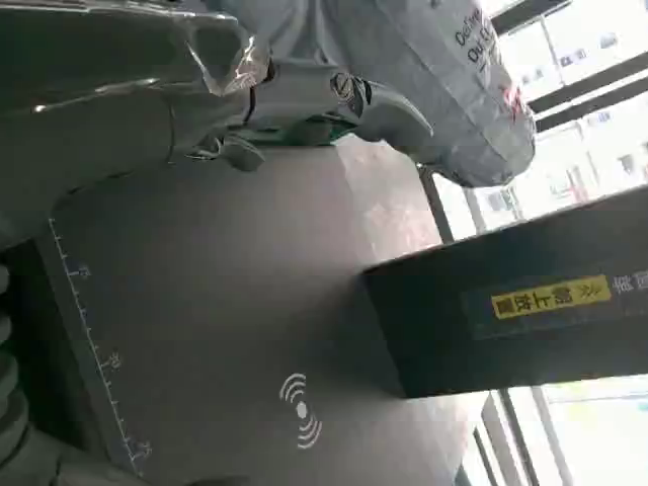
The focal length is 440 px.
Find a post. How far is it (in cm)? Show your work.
Position in the image: (573, 294)
Edge pixels: (552, 216), (599, 376)
Size in pixels = √((599 - 552)² + (376 - 216)²) = 167 px
True size ≈ 13.2 cm
Depth = focal length · true size / size in pixels = 440 · 13.2 / 167 = 34.8 cm
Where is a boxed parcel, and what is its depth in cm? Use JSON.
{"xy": [452, 81], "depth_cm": 20.4}
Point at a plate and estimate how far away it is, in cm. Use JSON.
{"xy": [239, 305], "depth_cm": 30.6}
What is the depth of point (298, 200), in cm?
41.8
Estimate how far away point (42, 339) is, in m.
0.191
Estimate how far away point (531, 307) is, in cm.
36.1
